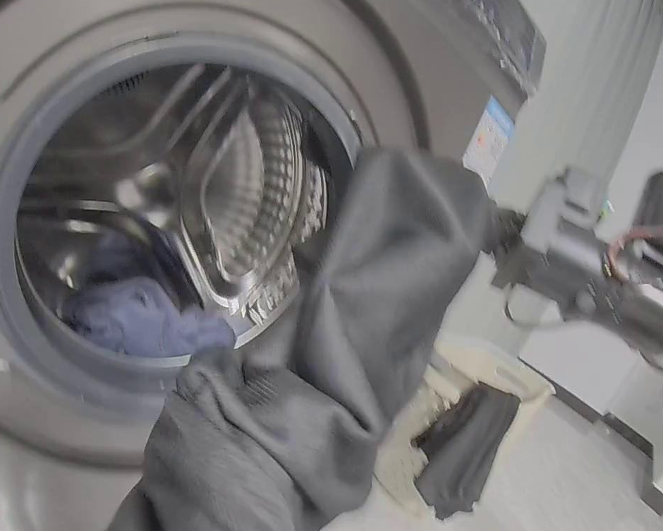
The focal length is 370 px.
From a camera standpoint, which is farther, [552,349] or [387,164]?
[552,349]

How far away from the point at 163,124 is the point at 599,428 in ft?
8.734

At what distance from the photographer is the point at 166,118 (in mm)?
482

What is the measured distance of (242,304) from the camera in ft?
2.128

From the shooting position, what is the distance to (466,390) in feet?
2.001

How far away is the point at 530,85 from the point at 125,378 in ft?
1.756

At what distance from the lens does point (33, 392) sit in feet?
0.738

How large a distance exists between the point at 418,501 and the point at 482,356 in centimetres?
47.0

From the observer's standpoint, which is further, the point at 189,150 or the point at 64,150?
the point at 189,150

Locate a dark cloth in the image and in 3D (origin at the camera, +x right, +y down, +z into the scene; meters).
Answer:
(465, 450), at (0.239, 0.312, 0.558)

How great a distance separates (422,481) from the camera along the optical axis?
561 mm

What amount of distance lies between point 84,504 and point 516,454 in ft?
4.434

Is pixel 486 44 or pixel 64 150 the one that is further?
pixel 64 150

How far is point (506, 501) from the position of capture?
82.2cm

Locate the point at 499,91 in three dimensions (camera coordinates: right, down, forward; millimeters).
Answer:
(180, -201, 384)

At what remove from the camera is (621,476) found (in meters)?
1.266

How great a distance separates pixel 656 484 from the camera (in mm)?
1099

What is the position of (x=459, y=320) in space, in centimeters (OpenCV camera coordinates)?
(61.9, 24.9, 170.5)
